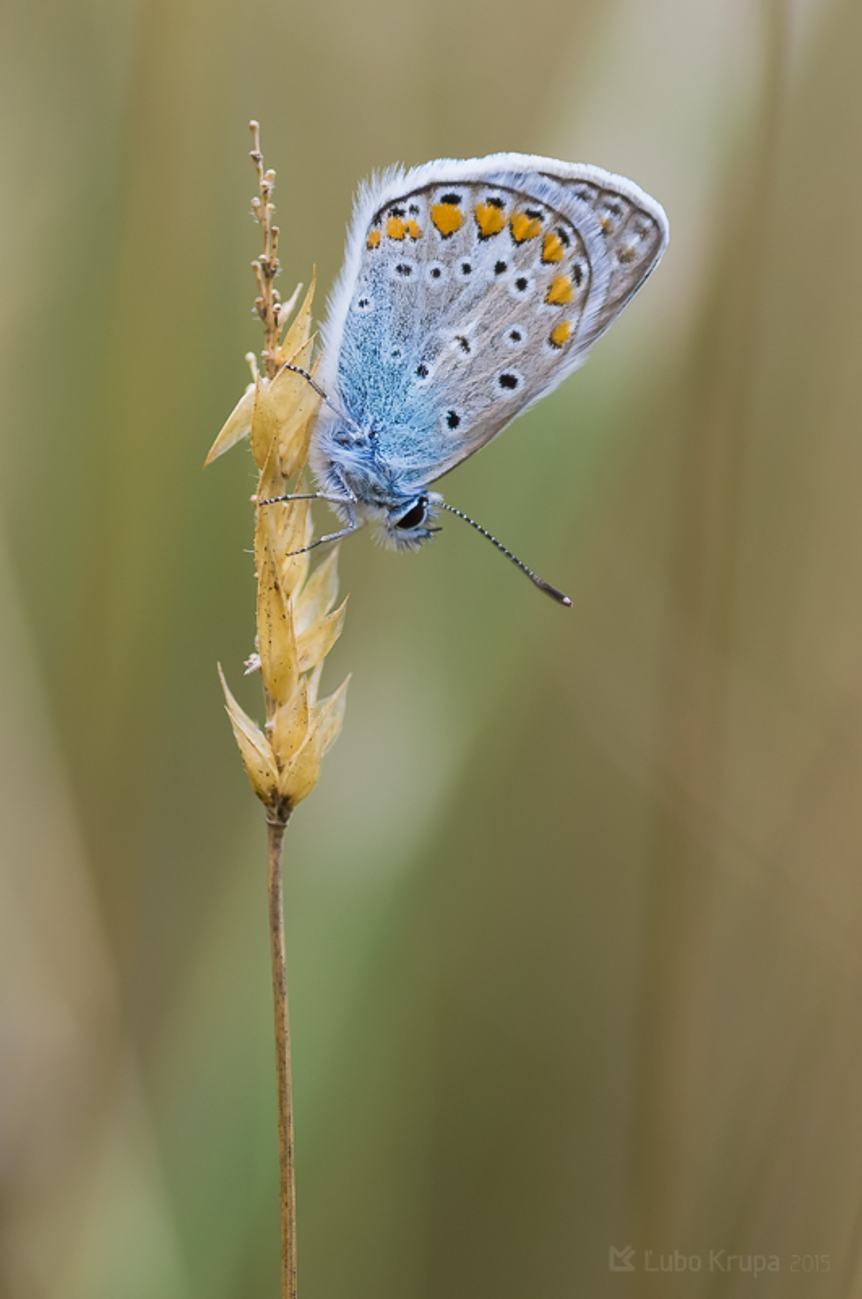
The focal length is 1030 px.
point [737, 876] observed depth ... 5 centimeters.
the butterfly seen at [463, 322] depth ... 4 centimeters.
distance from camera to point [30, 513] ... 5 centimeters.
point [768, 885] z distance from camera ... 5 centimeters.
point [737, 876] → the butterfly seen at [463, 322] length ... 3 centimeters.
point [551, 931] camera distance ... 5 centimeters.
